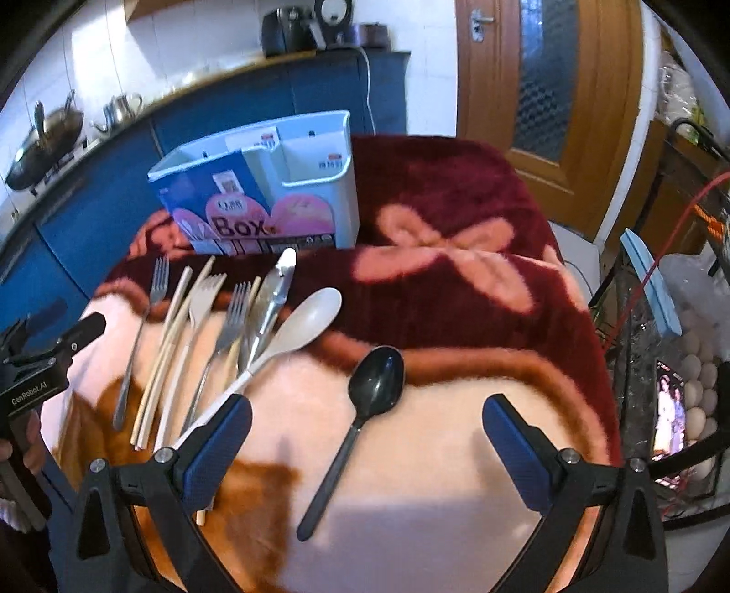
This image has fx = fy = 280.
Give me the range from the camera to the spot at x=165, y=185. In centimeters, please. Roughly 18.0cm.
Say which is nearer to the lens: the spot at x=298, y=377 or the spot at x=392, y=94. The spot at x=298, y=377.
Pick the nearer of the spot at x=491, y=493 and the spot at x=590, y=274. The spot at x=491, y=493.
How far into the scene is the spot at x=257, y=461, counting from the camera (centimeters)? Roughly 13.6cm.
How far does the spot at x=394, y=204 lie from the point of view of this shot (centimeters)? Roughly 27.5cm.
